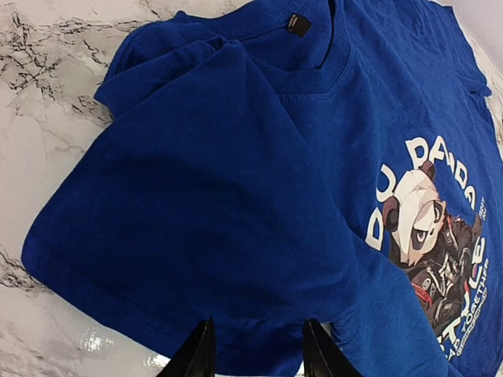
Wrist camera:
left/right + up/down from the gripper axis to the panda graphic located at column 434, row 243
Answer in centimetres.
Go 15.5 centimetres right and 3.4 centimetres down.
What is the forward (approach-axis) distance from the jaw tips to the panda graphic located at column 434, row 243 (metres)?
Approximately 0.097 metres.
